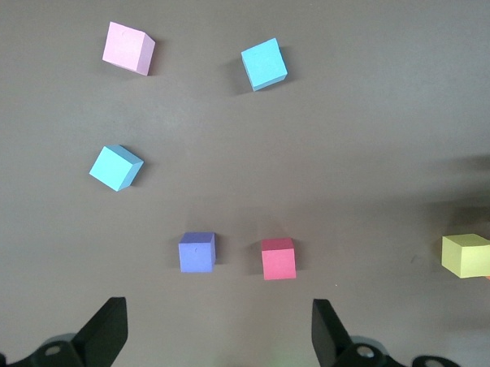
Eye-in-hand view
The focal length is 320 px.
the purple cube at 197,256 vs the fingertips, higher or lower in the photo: Higher.
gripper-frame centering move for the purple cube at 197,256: 6.8 centimetres left, 8.4 centimetres down.
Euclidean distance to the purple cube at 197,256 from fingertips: 43.7 centimetres.
